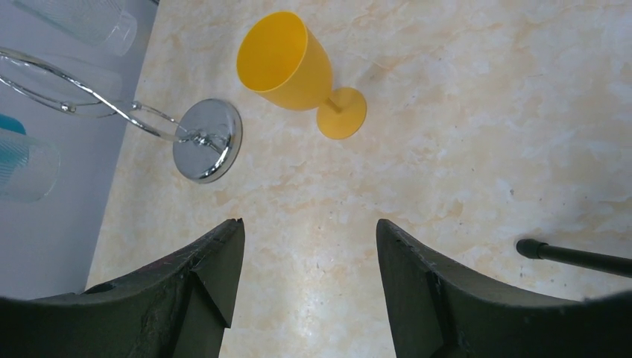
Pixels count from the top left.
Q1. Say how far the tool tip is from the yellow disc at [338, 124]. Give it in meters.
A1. 0.311 m away.

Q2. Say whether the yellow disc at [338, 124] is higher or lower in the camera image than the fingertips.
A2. In the camera image, the yellow disc at [338, 124] appears higher than the fingertips.

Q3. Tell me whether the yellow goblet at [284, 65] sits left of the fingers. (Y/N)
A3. Y

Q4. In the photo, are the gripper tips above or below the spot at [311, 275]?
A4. In the photo, the gripper tips are above the spot at [311, 275].

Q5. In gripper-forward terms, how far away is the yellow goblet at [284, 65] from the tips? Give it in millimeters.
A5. 247 mm more.

